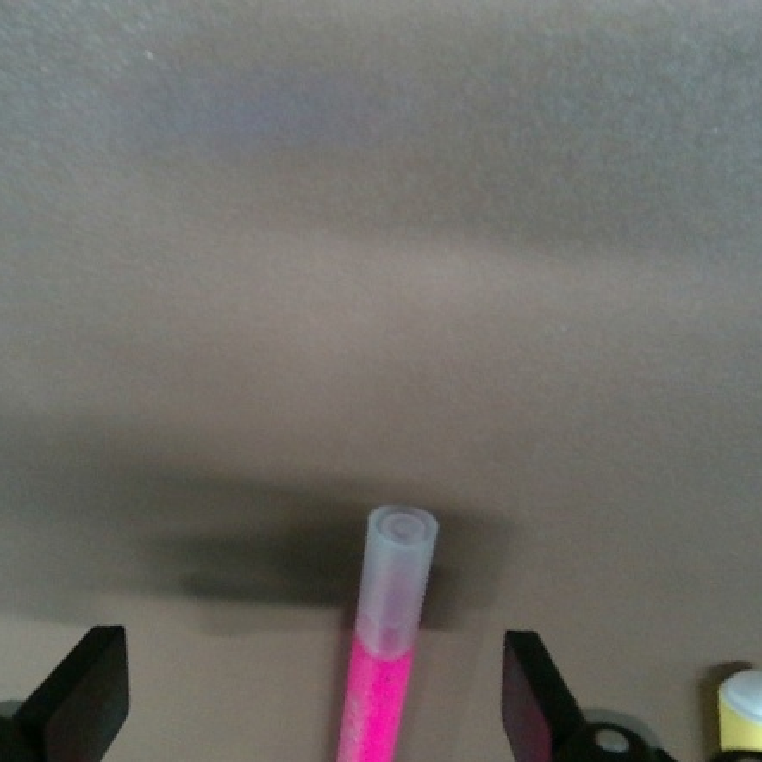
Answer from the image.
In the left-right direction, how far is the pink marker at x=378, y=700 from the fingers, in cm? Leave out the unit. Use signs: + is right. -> 1.6
